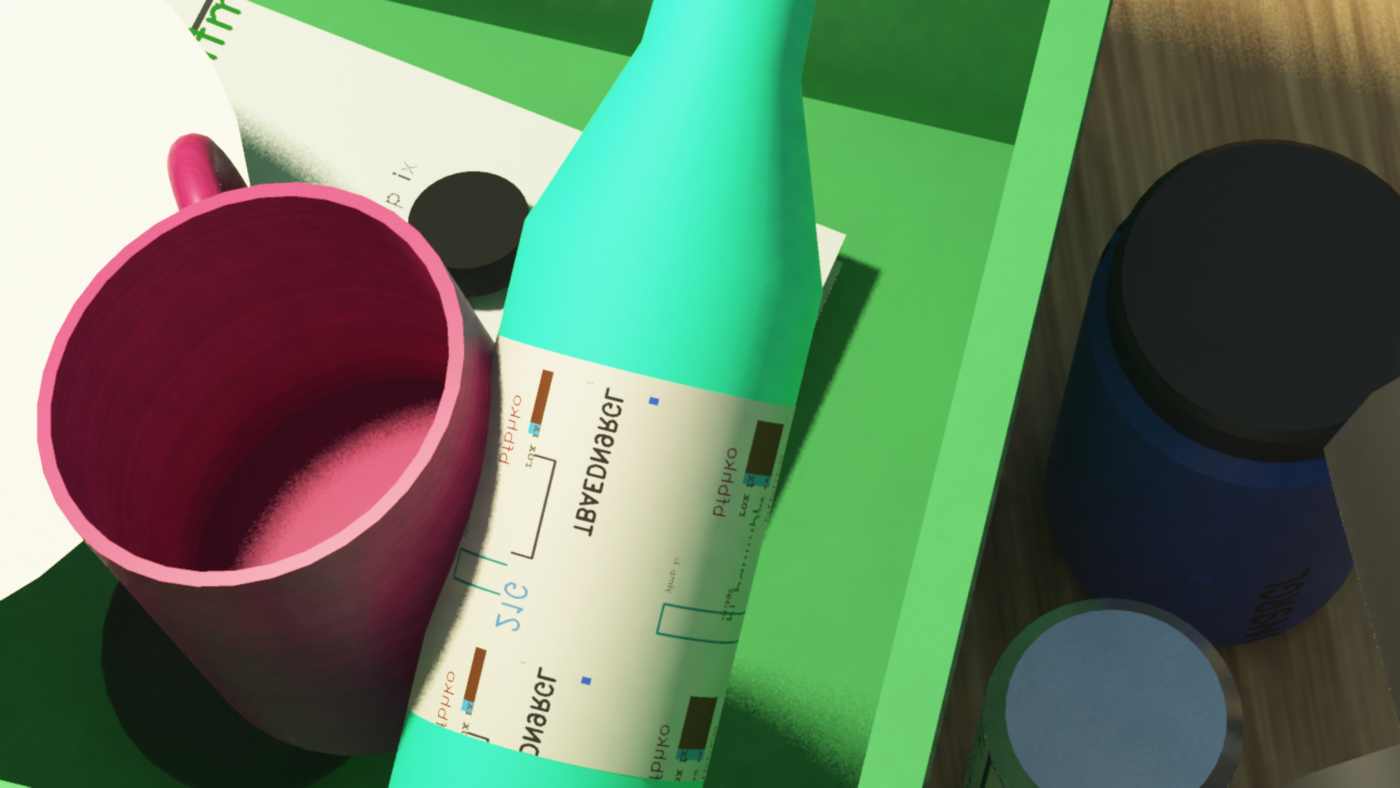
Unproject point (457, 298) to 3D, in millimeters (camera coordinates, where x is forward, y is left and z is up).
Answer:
(854, 47, 18)

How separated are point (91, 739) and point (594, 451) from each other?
0.773 ft

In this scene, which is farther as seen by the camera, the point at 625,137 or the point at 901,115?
the point at 901,115

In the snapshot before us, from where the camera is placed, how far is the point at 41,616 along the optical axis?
1045 mm

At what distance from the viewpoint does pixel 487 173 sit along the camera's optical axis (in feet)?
3.48

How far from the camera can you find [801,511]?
1.06 m

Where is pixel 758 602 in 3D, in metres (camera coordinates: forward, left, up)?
(1.050, -0.014, -0.049)

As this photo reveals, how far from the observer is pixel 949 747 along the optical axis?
104.0cm

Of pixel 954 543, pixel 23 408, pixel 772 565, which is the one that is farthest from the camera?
pixel 772 565

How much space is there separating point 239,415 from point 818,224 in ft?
0.62

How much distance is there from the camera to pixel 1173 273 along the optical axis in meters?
0.95

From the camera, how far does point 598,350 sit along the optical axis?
33.22 inches

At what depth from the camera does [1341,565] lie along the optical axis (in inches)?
40.33

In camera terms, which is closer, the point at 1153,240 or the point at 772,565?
the point at 1153,240

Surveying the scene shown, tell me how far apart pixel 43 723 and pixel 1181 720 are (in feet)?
0.93

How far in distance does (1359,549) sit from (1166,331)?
25.6 centimetres

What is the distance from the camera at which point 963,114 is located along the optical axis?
108.9 cm
